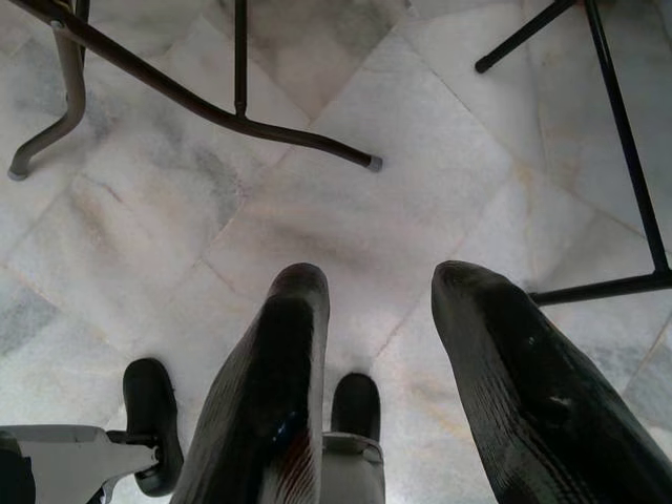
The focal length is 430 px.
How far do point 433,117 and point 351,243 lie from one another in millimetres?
267

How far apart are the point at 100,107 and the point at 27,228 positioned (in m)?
0.247

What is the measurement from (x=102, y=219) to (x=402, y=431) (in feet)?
1.967

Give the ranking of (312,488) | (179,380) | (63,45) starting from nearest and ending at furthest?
1. (312,488)
2. (63,45)
3. (179,380)

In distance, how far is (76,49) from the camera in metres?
0.470

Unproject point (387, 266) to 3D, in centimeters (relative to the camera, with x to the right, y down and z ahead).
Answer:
(8.2, 2.6, 68.3)

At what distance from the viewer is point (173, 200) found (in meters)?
0.722

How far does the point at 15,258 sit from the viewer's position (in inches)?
28.16

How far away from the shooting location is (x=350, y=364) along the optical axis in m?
0.654

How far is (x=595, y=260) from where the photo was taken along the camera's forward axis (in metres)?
0.678

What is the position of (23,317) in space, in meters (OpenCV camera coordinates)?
(-0.513, 0.110, 0.692)

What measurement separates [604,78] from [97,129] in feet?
2.649

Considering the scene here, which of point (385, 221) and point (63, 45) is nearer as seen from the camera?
point (63, 45)

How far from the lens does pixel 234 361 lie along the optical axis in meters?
0.066

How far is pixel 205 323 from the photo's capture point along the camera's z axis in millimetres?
676

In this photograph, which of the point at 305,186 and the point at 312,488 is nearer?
the point at 312,488

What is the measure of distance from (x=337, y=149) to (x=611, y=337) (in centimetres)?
52.0

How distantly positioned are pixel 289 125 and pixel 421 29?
308 mm

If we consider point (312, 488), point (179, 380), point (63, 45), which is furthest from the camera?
point (179, 380)

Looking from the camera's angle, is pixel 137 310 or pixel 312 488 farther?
pixel 137 310

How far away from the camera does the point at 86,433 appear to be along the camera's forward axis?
0.433 metres

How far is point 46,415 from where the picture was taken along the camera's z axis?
65.9 centimetres

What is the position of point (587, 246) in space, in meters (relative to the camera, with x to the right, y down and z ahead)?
(0.404, -0.007, 0.683)
